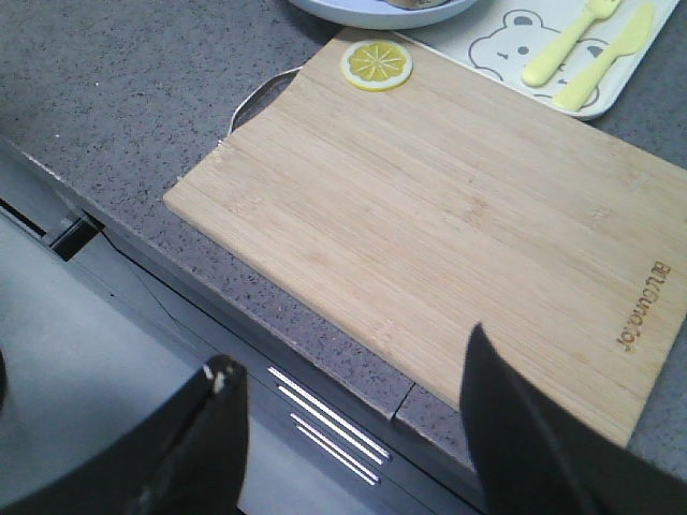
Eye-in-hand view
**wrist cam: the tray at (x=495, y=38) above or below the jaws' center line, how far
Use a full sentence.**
Aligning the fingers with the tray at (x=495, y=38), as seen in the wrist camera, takes a vertical move of 3.0 inches up.

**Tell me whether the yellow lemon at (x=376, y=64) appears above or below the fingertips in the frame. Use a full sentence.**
The yellow lemon at (x=376, y=64) appears above the fingertips in the frame.

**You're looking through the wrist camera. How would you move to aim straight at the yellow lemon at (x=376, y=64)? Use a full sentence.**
You point straight at the yellow lemon at (x=376, y=64) after moving 0.9 inches right and 2.2 inches up.

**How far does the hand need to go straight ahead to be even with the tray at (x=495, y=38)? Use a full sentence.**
In the pointing direction, the distance still to close between the jaws and the tray at (x=495, y=38) is 16.1 inches.

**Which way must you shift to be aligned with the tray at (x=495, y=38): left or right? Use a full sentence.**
In this image, the tray at (x=495, y=38) sits on the gripper's right.

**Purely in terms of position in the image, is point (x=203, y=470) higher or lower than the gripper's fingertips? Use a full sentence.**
Point (x=203, y=470) is lower in the image.

